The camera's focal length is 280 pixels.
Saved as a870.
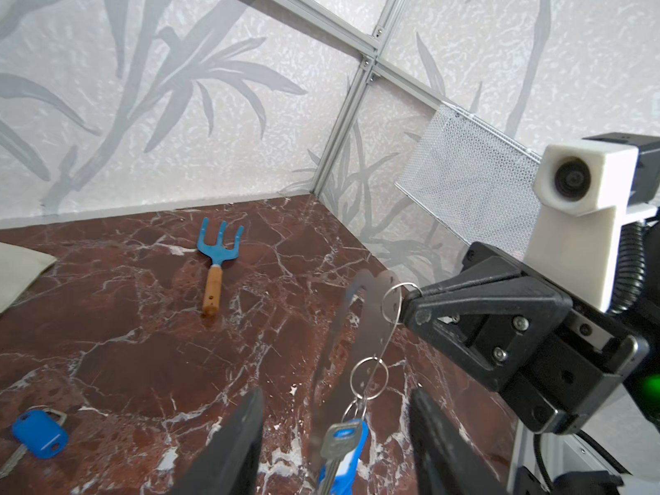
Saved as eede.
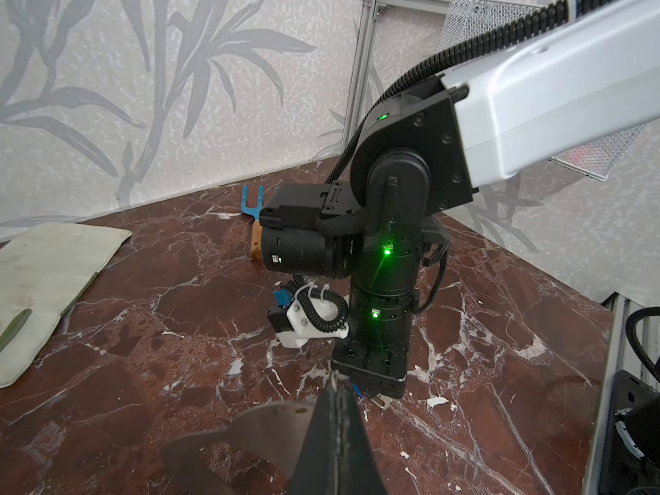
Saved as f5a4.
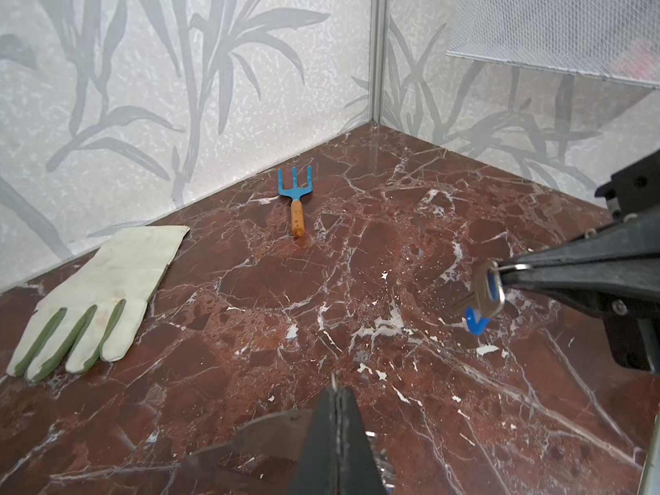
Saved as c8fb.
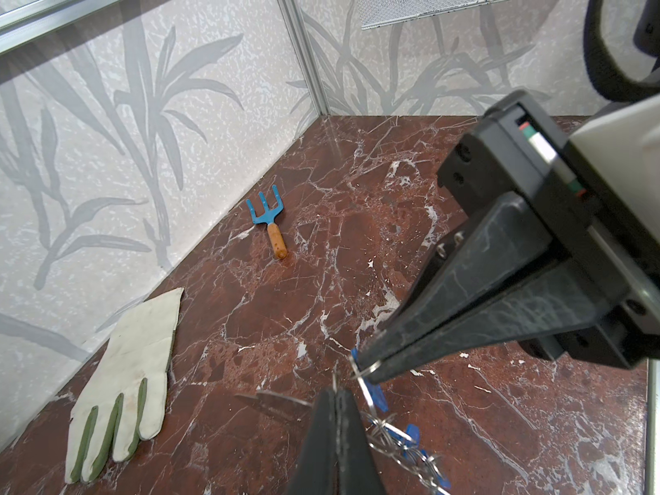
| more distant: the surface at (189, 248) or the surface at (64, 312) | The surface at (189, 248) |
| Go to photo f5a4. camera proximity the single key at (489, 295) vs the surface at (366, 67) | The single key at (489, 295) |
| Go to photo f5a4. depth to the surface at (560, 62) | 0.436 metres |
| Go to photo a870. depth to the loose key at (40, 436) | 0.267 metres |
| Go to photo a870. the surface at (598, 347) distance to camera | 0.139 metres |
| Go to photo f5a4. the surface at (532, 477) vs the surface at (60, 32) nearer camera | The surface at (532, 477) |
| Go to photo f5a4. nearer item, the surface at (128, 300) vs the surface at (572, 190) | The surface at (128, 300) |
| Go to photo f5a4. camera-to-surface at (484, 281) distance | 0.137 metres |
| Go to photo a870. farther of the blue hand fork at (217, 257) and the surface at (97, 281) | The blue hand fork at (217, 257) |
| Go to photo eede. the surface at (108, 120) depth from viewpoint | 0.471 metres |
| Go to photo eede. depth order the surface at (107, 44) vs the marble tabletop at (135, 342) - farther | The surface at (107, 44) |
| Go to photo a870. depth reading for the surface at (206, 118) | 0.537 metres |
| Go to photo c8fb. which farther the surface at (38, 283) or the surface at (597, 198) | The surface at (38, 283) |
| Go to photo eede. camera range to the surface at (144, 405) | 0.291 metres |
